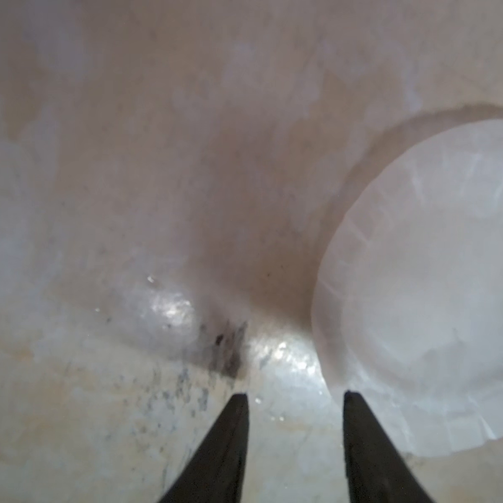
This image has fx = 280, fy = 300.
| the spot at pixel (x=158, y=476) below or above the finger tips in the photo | below |
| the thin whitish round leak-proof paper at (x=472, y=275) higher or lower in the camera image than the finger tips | higher |
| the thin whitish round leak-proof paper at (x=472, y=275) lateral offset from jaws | 6.6 centimetres to the right |
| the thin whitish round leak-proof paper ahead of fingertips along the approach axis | 2.7 centimetres |
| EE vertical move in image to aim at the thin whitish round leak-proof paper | up |
